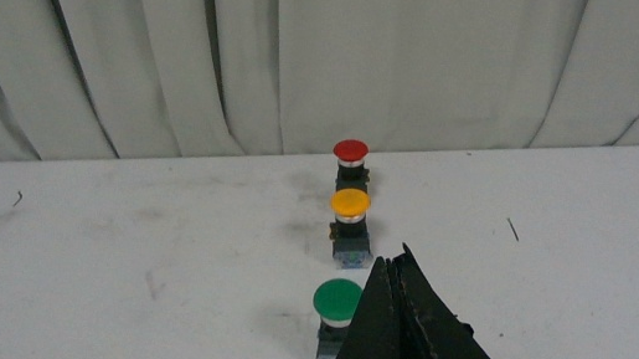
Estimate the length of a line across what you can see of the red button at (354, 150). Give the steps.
Actual size ≈ 3.6 cm
Opposite edges: (334, 150), (367, 150)
Size in pixels = 367 - 334 = 33 px
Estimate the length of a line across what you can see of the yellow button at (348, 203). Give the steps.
Actual size ≈ 3.5 cm
Opposite edges: (330, 203), (369, 203)
Size in pixels = 369 - 330 = 39 px
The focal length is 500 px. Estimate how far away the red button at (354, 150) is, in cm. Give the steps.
Distance from the camera = focal length · actual size / size in pixels = 500 · 3.6 / 33 = 54.5 cm
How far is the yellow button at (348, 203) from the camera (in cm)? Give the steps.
Distance from the camera = focal length · actual size / size in pixels = 500 · 3.5 / 39 = 44.9 cm
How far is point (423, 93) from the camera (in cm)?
60.3
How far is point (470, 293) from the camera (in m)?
0.455
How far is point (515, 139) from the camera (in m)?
0.649
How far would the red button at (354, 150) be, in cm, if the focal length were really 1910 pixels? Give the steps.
Distance from the camera = focal length · actual size / size in pixels = 1910 · 3.6 / 33 = 208.4 cm
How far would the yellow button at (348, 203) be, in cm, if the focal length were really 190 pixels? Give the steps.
Distance from the camera = focal length · actual size / size in pixels = 190 · 3.5 / 39 = 17.1 cm
